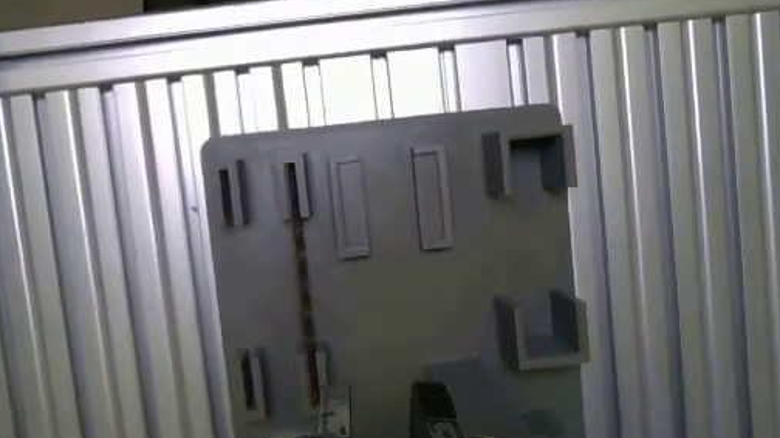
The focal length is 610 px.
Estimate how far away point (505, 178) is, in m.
0.314
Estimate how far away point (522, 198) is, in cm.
35.1
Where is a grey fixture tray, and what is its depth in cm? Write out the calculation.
Location: (437, 220)
Endpoints: (222, 320), (571, 283)
Size in the image = √((571 − 222)² + (320 − 283)²) = 351 px
True size ≈ 20.4 cm
Depth = focal length × true size ÷ size in the image = 610 × 20.4 ÷ 351 = 35.5 cm
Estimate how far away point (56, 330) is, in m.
0.360
